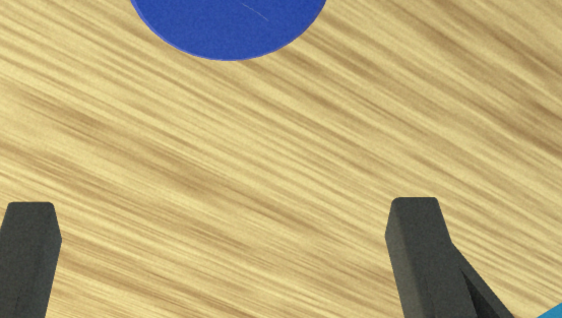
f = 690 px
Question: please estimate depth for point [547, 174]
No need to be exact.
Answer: 0.24 m.

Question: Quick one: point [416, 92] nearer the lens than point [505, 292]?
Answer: Yes.

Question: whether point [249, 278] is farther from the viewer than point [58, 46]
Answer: Yes.

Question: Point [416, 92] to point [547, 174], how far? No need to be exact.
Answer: 0.06 m.

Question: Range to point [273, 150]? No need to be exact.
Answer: 0.23 m.

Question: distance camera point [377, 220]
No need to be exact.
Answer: 0.25 m.

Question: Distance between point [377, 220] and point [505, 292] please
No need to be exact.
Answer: 0.07 m.

